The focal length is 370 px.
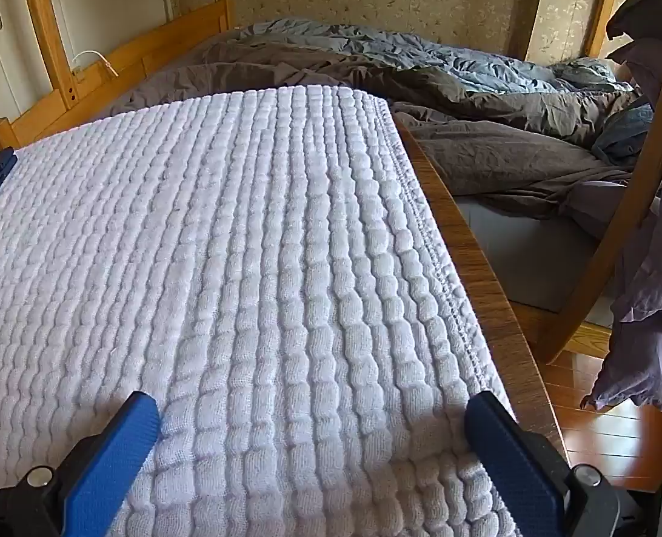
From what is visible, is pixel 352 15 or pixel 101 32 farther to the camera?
pixel 352 15

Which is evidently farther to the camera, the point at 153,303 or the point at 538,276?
the point at 538,276

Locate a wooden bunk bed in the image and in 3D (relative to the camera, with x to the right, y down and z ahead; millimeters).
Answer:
(188,29), at (-680, -1202, 1475)

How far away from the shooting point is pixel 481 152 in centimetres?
81.7

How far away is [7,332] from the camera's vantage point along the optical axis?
0.12 meters

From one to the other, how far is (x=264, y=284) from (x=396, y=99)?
106.1 centimetres

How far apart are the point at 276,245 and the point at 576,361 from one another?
4.236ft

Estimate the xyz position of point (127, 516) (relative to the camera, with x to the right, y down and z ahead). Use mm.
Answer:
(-62, 75, 83)

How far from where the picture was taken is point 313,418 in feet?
0.36

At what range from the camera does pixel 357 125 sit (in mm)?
219

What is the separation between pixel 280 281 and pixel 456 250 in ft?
0.26

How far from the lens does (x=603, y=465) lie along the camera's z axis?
0.82 meters

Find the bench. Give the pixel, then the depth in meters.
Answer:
(485, 277), 0.151 meters

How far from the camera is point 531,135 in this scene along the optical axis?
85.8 centimetres

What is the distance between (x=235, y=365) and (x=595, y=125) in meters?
1.39

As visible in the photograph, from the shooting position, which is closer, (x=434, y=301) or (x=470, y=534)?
(x=470, y=534)

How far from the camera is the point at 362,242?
157 millimetres

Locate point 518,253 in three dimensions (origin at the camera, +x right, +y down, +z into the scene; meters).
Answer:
(0.445, -0.041, 0.812)

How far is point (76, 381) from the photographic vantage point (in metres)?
0.11
